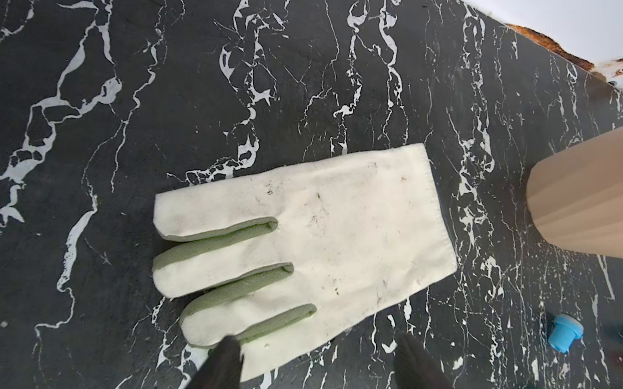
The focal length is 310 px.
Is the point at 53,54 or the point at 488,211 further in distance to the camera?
the point at 488,211

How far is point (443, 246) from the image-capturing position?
12.12 inches

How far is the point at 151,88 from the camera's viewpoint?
0.235 meters

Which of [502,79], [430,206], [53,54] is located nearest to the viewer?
[53,54]

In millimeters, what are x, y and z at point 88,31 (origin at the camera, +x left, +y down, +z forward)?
(162, -112, 225)

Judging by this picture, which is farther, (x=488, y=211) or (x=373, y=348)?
(x=488, y=211)

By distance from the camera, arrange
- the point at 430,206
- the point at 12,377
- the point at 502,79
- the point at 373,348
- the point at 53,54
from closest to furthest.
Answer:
the point at 12,377 < the point at 53,54 < the point at 373,348 < the point at 430,206 < the point at 502,79

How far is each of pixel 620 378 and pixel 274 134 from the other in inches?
20.44

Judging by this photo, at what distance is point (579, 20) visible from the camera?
43.7 cm

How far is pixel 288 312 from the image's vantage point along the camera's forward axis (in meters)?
0.237

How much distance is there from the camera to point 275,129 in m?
0.268

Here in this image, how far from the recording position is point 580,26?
445 millimetres

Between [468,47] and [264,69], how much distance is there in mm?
280

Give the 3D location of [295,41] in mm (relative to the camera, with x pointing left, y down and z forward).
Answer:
(15, -137, 288)

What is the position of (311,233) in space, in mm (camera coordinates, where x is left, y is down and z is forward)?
(0, 29, 255)

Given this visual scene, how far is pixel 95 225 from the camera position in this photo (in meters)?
0.211

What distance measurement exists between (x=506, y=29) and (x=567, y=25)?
11.6cm

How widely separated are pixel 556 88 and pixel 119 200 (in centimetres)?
57.3

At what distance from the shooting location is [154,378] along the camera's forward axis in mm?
212

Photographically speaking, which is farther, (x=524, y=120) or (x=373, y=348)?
(x=524, y=120)

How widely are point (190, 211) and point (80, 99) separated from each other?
104 mm

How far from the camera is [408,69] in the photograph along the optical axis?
0.337 metres

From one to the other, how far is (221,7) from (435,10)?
263 millimetres
